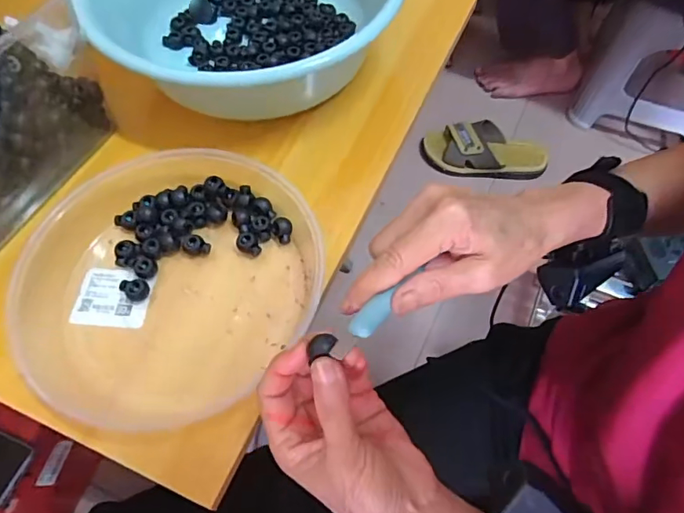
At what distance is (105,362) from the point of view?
0.403 meters

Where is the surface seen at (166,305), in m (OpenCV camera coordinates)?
(-0.142, 0.040, 0.423)

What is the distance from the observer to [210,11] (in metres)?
0.586

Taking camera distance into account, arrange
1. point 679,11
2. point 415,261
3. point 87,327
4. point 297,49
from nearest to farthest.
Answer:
1. point 415,261
2. point 87,327
3. point 297,49
4. point 679,11

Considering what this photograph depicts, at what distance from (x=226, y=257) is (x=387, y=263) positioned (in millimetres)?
202

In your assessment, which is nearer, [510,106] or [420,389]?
[420,389]

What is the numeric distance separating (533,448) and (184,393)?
11.25 inches

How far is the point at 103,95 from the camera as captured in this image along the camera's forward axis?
498 mm

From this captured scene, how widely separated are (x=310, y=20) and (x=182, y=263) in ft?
1.020

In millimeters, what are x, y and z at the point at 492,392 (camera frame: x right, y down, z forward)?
(137, 123, 451)

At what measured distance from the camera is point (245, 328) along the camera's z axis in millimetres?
408

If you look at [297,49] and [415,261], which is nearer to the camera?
[415,261]

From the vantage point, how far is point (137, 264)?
42.9 centimetres

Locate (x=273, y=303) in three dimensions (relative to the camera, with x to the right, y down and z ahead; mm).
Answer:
(-55, 39, 417)

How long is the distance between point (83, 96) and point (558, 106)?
107.6cm

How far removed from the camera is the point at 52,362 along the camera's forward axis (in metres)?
0.403

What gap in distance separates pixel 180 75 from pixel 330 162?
15.8 centimetres

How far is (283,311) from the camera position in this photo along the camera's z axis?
0.413 m

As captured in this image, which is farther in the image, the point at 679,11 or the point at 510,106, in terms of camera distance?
the point at 510,106

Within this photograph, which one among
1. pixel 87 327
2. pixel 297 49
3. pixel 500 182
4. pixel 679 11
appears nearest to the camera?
pixel 87 327

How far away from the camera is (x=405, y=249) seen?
279 millimetres

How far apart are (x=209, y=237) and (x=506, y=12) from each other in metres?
0.949

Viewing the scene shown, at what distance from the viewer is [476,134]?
1069mm
